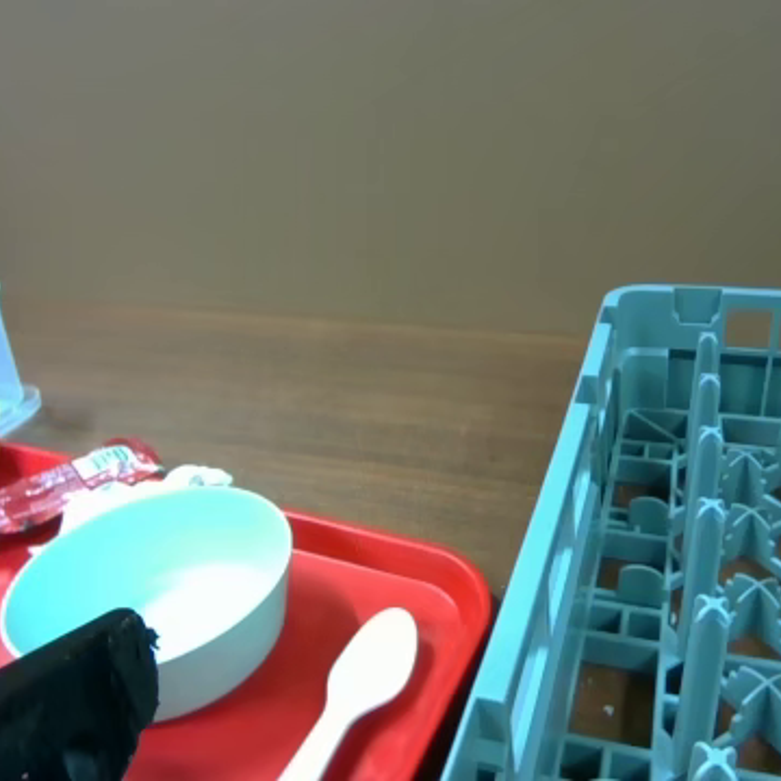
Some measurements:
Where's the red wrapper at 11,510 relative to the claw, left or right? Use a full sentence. To reach the red wrapper at 11,510, the hand has to go left.
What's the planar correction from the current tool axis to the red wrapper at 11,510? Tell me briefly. Shift 10.5 inches to the left and 6.0 inches down.
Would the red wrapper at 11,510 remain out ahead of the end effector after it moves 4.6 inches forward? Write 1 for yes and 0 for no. 1
